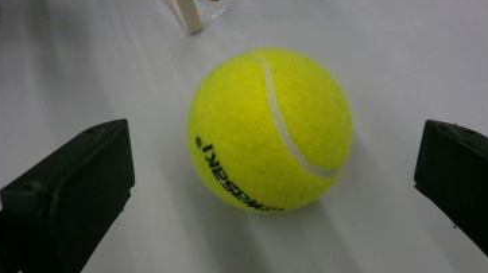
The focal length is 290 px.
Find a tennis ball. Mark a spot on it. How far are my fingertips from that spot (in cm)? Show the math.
Where the fingertips would meet: pixel (272, 128), depth ≈ 11.2 cm
Tennis ball: pixel (270, 127), depth ≈ 9.1 cm
Forward = object depth - fingertip depth = 9.1 - 11.2 = -2.1 cm
Right of the fingertips ≈ -0.2 cm
Down from the fingertips ≈ -0.2 cm
Total distance = sqrt(forward^2 + right^2 + down^2) = sqrt((-2.1)^2 + (-0.2)^2 + (-0.2)^2) = 2.1 cm
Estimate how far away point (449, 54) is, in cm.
17.9
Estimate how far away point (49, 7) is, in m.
0.22
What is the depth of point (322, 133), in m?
0.10
